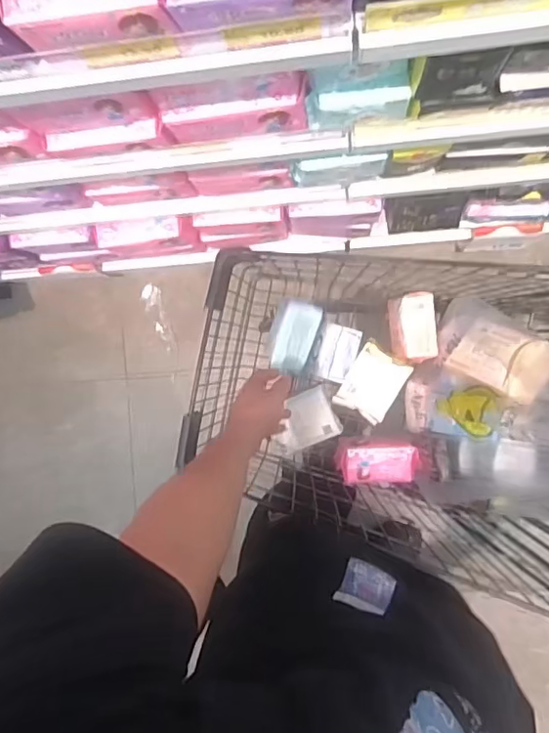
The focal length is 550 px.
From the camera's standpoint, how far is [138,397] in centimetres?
167.1

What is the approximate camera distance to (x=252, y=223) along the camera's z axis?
1200mm

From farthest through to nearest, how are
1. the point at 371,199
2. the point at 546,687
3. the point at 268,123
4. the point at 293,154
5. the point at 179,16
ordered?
1. the point at 546,687
2. the point at 371,199
3. the point at 293,154
4. the point at 268,123
5. the point at 179,16

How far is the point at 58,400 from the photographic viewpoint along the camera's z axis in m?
1.757

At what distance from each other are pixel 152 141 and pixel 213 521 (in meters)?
0.532

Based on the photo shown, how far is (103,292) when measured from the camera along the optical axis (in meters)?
1.658

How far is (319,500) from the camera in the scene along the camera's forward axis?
2.655 feet

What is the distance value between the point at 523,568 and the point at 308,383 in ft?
1.462

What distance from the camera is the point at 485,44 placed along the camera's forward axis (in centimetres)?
56.3

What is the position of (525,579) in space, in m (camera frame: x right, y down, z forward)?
(0.343, 0.291, 0.753)

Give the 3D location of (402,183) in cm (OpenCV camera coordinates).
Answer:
(24.7, -35.2, 105.7)

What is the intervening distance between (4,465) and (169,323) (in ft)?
2.701

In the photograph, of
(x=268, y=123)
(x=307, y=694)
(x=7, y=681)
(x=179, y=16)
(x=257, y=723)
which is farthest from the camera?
(x=268, y=123)

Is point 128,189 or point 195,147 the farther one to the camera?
point 128,189

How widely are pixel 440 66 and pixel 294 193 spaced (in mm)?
487

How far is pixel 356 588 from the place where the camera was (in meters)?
0.562

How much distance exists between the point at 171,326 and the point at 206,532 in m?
1.190

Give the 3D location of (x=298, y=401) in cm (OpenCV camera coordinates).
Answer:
(4.3, 6.3, 99.8)

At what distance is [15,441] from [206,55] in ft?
5.284

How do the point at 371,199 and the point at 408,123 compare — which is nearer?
the point at 408,123

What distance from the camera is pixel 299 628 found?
426 mm

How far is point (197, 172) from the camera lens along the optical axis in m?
0.963

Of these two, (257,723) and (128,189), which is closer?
(257,723)
